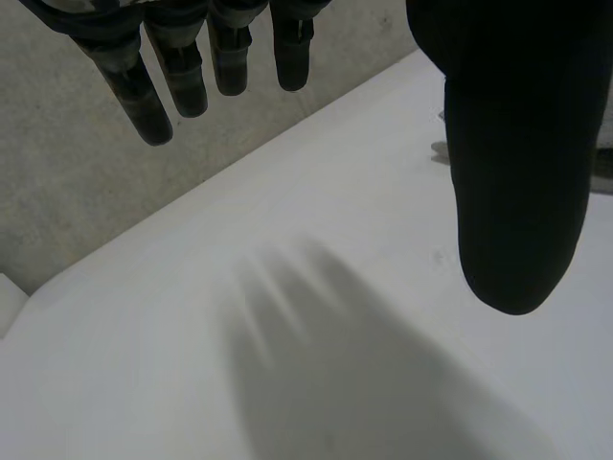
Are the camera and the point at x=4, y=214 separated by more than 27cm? yes
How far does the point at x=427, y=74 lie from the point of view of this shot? approximately 58cm
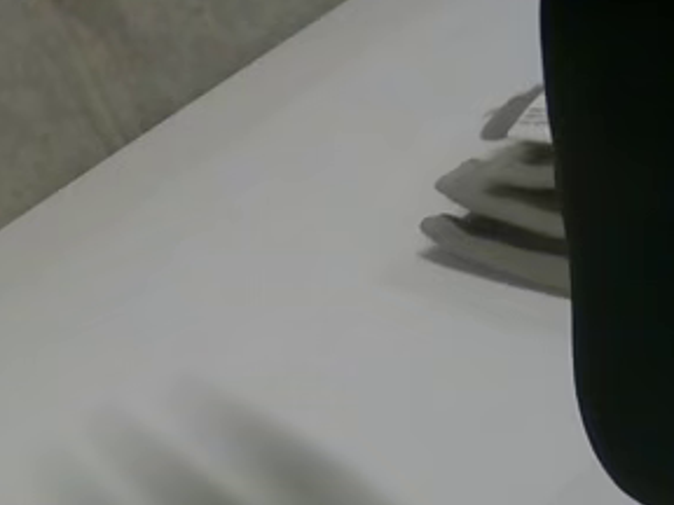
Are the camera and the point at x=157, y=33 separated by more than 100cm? no
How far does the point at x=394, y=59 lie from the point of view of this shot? approximately 59cm
